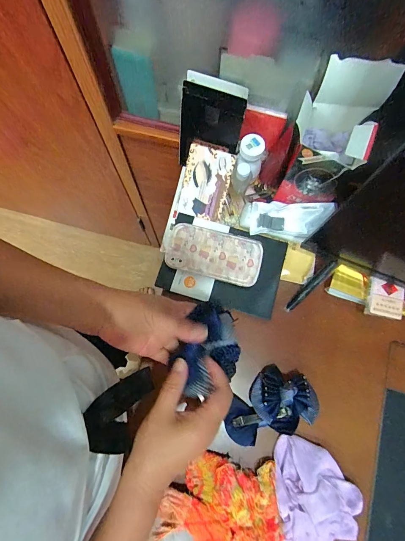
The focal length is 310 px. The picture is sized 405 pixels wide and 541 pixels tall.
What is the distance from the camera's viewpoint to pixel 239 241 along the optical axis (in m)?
0.533

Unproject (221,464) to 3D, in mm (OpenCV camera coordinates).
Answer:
(29, 297, 469)

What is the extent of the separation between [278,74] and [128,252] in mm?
1051

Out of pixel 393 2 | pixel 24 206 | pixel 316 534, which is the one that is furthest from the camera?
pixel 24 206

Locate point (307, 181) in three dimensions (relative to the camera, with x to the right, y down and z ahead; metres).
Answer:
(0.162, -0.137, 0.471)

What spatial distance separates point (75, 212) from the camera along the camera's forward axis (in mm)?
1244

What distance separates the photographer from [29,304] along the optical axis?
0.313m

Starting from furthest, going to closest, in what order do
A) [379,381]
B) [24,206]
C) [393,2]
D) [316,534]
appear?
[24,206] > [379,381] > [316,534] > [393,2]

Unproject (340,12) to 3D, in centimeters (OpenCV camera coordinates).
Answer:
(16.0, -30.0, 35.5)

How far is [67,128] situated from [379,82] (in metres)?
0.559

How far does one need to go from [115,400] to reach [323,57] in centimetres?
50.0

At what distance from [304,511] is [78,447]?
38.4 centimetres

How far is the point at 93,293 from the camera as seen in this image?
337 mm

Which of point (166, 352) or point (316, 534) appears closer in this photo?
point (166, 352)

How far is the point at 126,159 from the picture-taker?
71.4 cm

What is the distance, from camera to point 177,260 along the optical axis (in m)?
0.525

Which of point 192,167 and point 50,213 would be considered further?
point 50,213

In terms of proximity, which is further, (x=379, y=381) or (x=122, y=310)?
(x=379, y=381)

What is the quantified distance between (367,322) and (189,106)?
48.1 cm

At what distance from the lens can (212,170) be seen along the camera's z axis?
0.533 m

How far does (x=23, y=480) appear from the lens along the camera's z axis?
0.180 metres

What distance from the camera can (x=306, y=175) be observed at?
18.12 inches

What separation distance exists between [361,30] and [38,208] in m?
1.279
